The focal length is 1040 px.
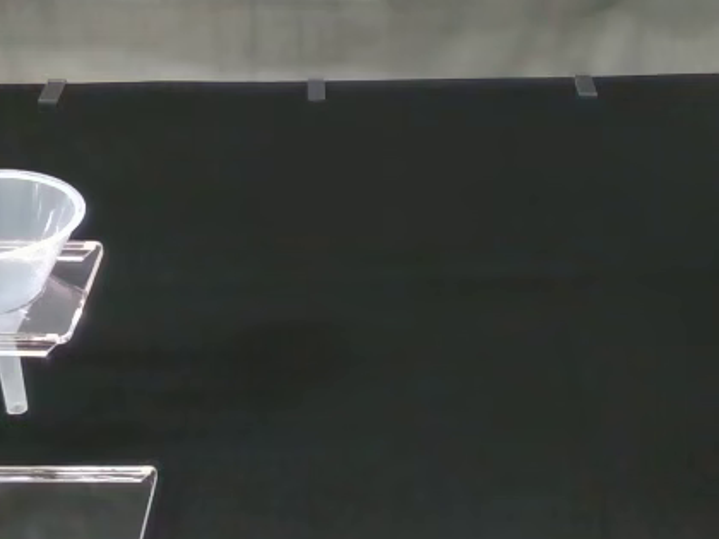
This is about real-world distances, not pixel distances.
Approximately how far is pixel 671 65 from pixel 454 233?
18.21 inches

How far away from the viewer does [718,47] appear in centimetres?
116.5

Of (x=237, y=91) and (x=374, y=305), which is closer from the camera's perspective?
(x=374, y=305)

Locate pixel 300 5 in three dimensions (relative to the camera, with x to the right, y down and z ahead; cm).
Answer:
(-6.1, -27.6, 111.4)

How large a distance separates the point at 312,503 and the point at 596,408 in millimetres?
203

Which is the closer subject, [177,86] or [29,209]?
[29,209]

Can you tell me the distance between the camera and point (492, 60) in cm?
115.8

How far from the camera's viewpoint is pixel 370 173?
92.7cm

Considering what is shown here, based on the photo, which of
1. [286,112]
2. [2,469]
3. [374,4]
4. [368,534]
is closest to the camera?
[368,534]

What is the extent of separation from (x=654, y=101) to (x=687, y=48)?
0.586 feet

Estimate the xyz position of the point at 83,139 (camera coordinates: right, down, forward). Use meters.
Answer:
(-0.253, -0.119, 0.979)

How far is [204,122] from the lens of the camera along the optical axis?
100.2 centimetres

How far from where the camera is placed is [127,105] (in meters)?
1.031

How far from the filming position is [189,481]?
646 millimetres

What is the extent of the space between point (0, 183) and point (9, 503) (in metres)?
0.228

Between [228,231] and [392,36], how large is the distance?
15.01 inches

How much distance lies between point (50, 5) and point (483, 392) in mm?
670

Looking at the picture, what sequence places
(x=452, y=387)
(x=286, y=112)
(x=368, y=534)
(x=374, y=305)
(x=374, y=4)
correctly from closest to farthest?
(x=368, y=534)
(x=452, y=387)
(x=374, y=305)
(x=286, y=112)
(x=374, y=4)

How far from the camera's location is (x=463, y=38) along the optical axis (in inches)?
44.98

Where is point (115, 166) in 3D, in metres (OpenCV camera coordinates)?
(-0.216, -0.091, 0.941)

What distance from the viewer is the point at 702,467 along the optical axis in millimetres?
647

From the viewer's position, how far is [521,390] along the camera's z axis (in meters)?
0.704

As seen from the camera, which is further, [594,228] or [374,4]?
[374,4]
